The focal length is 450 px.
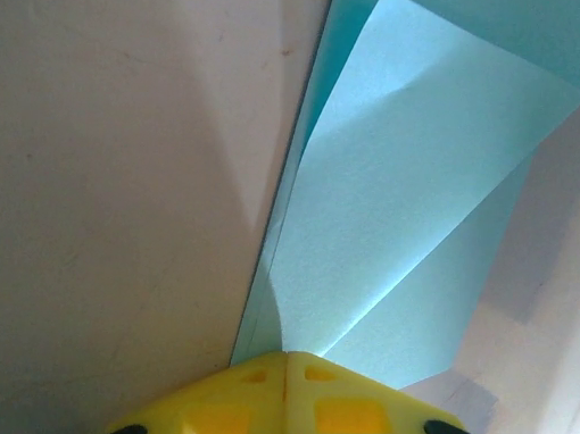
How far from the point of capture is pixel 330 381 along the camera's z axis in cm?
7.7

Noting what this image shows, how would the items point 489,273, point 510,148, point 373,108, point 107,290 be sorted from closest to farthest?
point 107,290 → point 373,108 → point 510,148 → point 489,273

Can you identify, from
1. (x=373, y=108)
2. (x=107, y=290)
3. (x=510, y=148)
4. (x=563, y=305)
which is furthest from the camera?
(x=563, y=305)

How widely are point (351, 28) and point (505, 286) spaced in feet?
0.418

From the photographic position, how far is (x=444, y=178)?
0.360 feet

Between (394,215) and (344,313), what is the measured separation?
2.5cm

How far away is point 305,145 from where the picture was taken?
77mm

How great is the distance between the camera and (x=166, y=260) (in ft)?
0.221

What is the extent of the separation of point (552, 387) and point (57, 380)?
30.5cm

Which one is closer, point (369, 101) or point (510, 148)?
point (369, 101)

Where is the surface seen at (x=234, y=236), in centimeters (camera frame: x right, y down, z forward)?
(-0.9, 0.3, 7.4)

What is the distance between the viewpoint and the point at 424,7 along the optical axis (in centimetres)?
8.4

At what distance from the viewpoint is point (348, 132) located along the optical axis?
8.2 centimetres

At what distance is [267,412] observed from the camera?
0.067 metres

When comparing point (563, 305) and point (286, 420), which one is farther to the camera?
point (563, 305)

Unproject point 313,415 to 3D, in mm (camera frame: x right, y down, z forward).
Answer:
(3, 30, 67)

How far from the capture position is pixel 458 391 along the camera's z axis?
0.173 metres

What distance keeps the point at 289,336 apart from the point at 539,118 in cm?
9.9

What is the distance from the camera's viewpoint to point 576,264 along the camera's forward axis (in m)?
0.214

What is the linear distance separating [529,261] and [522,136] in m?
0.063

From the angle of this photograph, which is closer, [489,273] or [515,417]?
[489,273]

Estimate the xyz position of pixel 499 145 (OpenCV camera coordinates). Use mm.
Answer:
(57, -19, 122)
